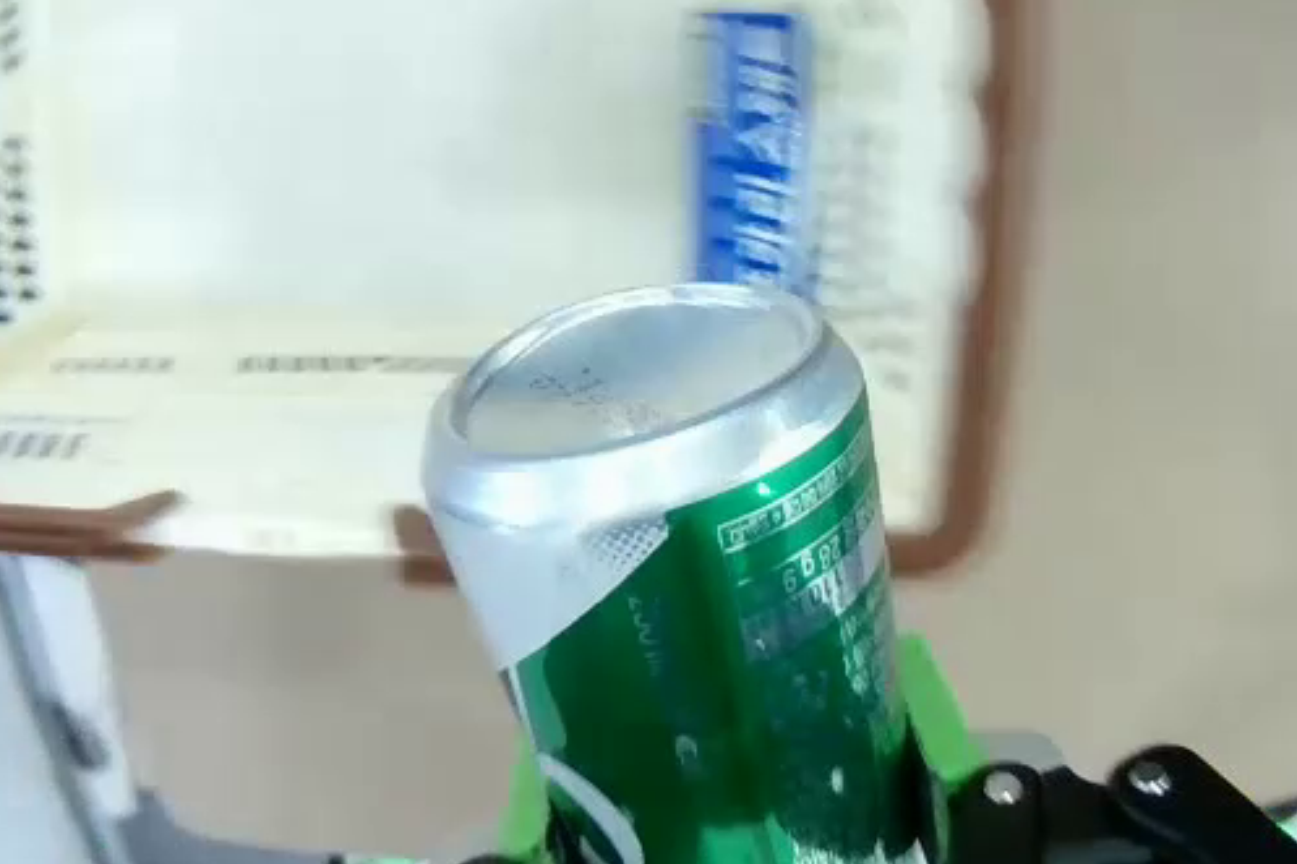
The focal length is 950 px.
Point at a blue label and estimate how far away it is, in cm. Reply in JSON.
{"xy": [747, 155], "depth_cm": 35.5}
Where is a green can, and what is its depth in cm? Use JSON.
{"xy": [677, 572], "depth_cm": 9.4}
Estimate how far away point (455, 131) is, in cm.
38.2
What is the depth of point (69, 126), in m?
0.36
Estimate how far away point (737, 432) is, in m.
0.09
